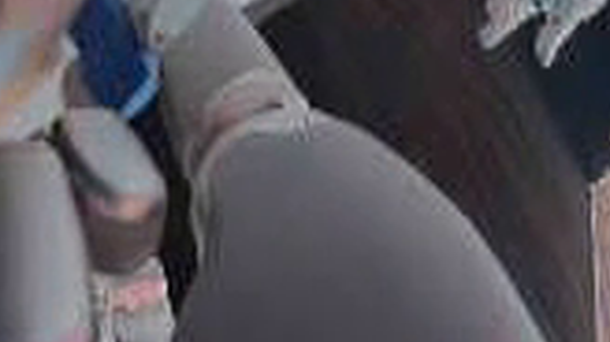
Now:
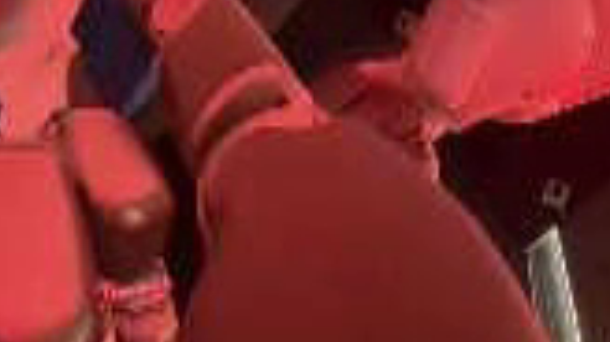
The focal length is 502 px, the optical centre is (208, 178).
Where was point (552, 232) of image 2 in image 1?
out of view
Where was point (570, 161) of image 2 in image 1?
out of view
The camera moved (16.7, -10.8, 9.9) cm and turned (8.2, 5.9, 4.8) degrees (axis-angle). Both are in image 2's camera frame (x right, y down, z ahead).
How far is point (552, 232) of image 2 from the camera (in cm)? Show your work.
Match in image 1: out of view, so can't triangulate
Depth ≈ 255.5 cm
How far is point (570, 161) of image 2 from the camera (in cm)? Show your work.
Match in image 1: out of view, so can't triangulate
Depth ≈ 247.7 cm
